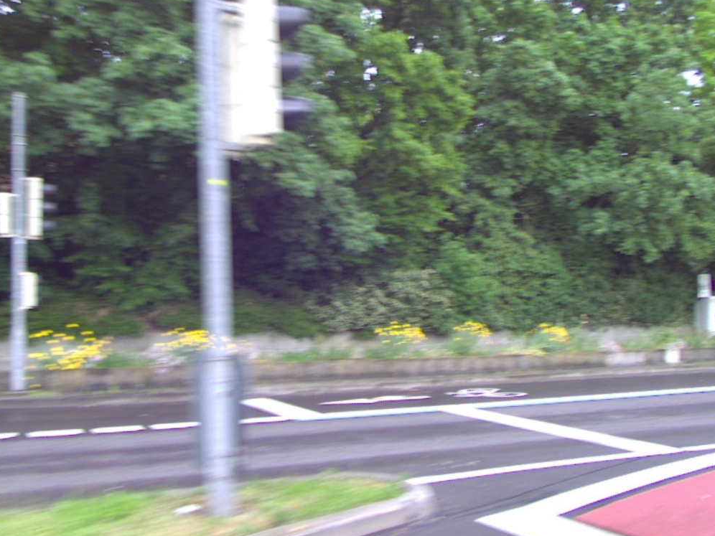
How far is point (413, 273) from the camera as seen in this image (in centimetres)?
1734

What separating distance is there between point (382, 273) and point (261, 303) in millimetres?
3278

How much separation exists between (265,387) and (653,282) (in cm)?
1657

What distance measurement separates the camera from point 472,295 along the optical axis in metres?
18.8

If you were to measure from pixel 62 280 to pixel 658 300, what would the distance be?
18217mm

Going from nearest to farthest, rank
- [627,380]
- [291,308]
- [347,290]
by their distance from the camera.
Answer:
[627,380] → [291,308] → [347,290]

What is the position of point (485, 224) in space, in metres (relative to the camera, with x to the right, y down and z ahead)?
(3.35, -1.09, 19.79)

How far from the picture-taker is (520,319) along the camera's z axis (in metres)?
20.2

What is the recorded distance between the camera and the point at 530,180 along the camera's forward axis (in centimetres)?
2211

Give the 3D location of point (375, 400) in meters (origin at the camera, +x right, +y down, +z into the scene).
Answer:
(0.25, 1.91, 10.72)

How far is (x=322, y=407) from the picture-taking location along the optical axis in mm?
9778

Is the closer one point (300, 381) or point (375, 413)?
point (375, 413)

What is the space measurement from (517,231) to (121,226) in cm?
1077

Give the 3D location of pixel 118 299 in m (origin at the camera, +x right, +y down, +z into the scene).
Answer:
(-5.00, 0.63, 14.43)

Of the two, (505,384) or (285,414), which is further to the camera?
(505,384)

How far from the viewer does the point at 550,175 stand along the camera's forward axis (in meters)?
21.0

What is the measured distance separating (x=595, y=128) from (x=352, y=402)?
15373mm

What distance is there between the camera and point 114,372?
10.3m

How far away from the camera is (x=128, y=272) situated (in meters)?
14.5

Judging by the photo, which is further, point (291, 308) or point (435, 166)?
point (435, 166)

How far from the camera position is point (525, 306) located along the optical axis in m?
20.2

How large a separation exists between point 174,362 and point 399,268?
26.2 ft

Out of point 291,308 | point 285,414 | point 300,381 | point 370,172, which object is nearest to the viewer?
point 285,414
